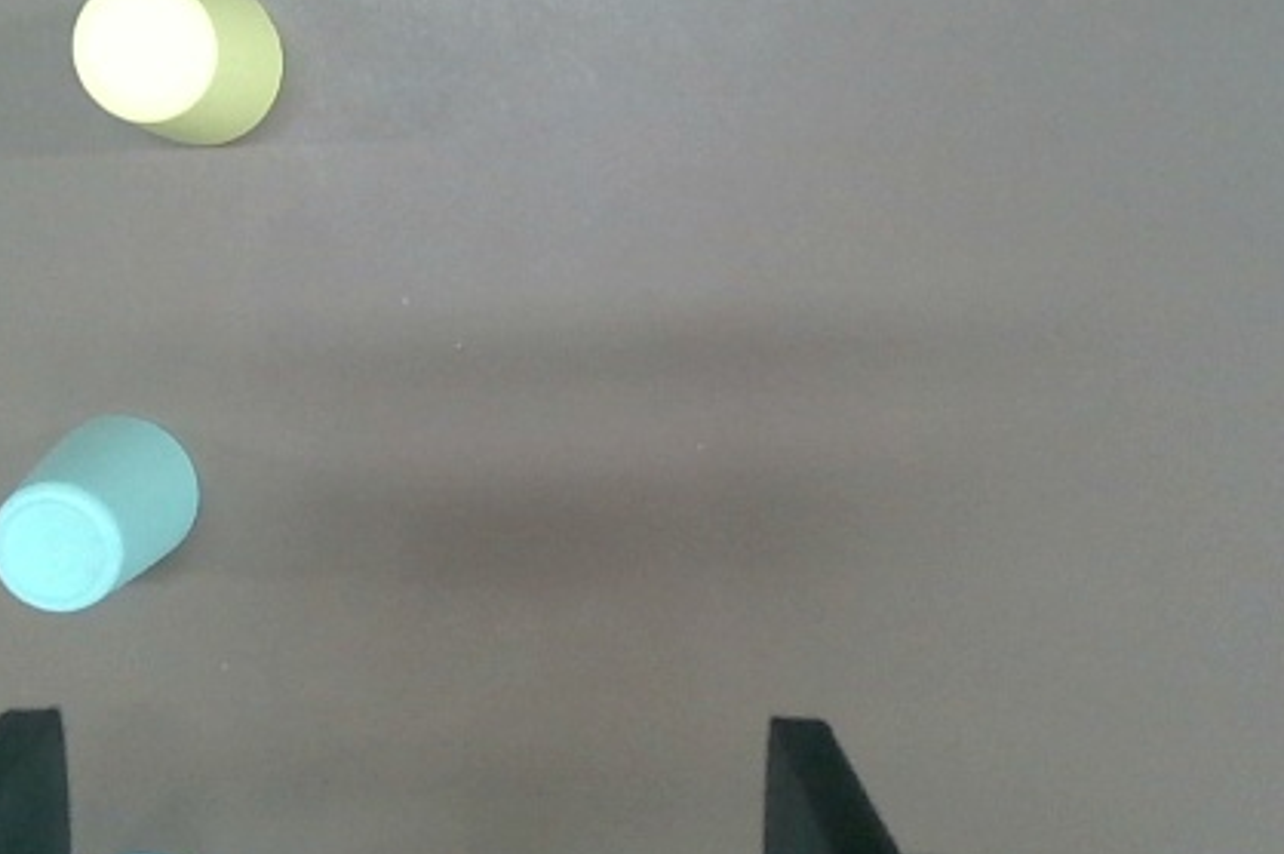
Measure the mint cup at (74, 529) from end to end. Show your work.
Actual size ≈ 10.0 cm
Edge pixels: (9, 584), (179, 443)
Apparent size = √((179 - 9)² + (584 - 443)²) = 221 px
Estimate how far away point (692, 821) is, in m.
0.586
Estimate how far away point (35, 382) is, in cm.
56.1
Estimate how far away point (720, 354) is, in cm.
55.2
